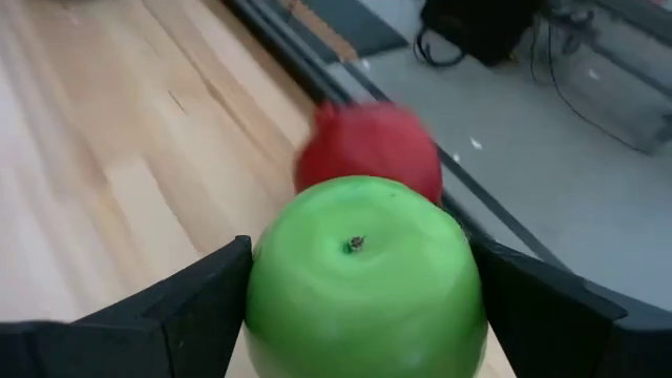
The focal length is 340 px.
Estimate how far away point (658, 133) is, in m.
2.003
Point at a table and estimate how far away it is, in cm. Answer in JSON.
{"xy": [95, 158], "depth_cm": 20.7}
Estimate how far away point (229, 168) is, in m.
0.224
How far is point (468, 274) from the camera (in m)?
0.085
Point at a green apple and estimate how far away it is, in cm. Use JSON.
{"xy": [364, 278], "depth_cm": 7.9}
